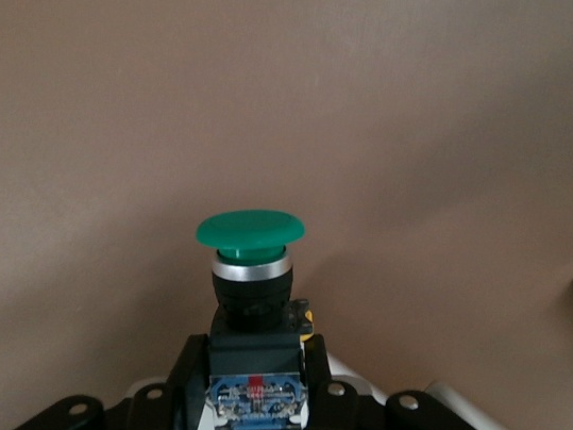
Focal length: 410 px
Query: Where in the image do you see a green cap, and how far from the camera (in inches)?
Result: <250, 231>, 6 inches
